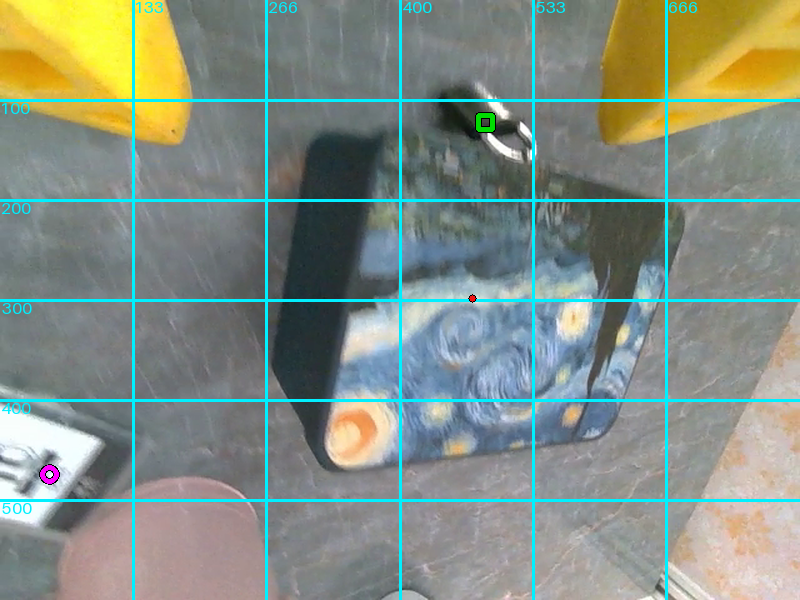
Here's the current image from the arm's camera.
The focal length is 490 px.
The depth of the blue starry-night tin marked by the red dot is 18.8 centimetres.
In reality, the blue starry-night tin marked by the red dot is 18.2 centimetres wide.
